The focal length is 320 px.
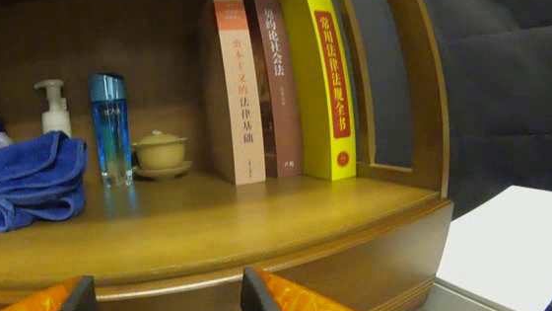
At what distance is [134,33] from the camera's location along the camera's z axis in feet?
1.516

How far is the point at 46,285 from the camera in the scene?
13.3 cm

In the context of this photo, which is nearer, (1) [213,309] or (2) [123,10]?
(1) [213,309]

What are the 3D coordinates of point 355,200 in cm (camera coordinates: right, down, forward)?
(7.6, 4.7, 29.3)

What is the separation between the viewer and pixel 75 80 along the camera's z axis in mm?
423

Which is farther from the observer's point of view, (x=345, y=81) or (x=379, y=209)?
(x=345, y=81)

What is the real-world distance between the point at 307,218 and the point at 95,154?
1.185 feet

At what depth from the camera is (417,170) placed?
0.301 meters

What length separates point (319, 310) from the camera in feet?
0.364

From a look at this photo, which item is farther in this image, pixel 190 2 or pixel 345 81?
pixel 190 2

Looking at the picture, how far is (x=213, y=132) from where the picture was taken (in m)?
0.469

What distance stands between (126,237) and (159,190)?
0.159m

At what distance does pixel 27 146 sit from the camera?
0.844 feet

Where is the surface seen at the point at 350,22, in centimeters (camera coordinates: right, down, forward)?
(9.9, -17.0, 34.1)

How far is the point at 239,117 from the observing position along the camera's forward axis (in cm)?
37.7

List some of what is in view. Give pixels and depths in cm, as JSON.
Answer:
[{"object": "white pump bottle", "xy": [54, 109], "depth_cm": 38.9}, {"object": "folded blue towel", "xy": [4, 188], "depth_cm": 20.5}, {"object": "countertop", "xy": [152, 231], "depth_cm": 22.7}, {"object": "tall blue bottle", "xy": [111, 127], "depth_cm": 41.3}, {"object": "small lidded cup", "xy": [162, 152], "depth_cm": 42.0}]

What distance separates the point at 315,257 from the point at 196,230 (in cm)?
9.2

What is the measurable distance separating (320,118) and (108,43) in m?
0.360
